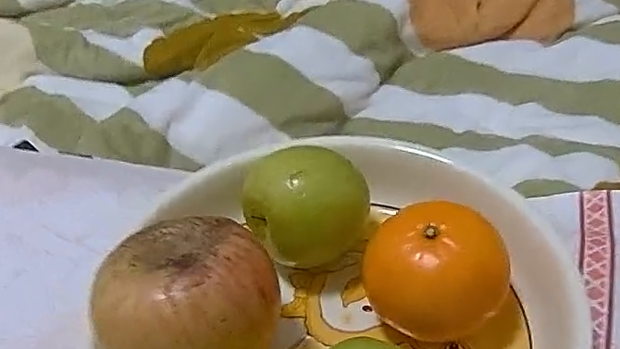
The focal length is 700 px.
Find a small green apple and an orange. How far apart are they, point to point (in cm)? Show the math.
Small green apple: pixel (304, 197), depth ≈ 28.4 cm
Orange: pixel (433, 272), depth ≈ 25.8 cm
Gap in the image plane ≈ 5.9 cm
Depth gap = 28.4 − 25.8 = 2.6 cm
Distance = √(gap in the image plane² + depth gap²) = √(5.9² + 2.6²) = 6.4 cm
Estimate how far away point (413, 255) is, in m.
0.262
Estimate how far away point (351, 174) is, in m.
0.294
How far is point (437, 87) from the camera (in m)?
0.759
